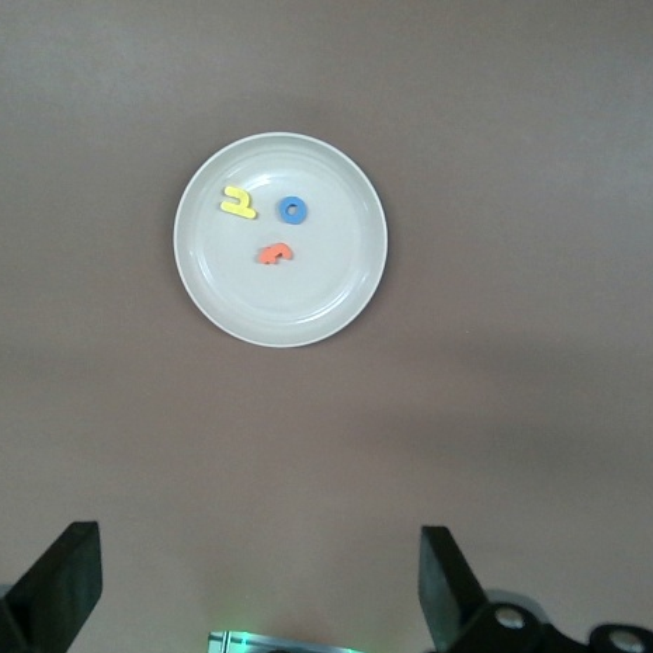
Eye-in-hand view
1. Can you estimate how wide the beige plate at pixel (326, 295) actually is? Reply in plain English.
The beige plate at pixel (326, 295) has a width of 20.1cm.
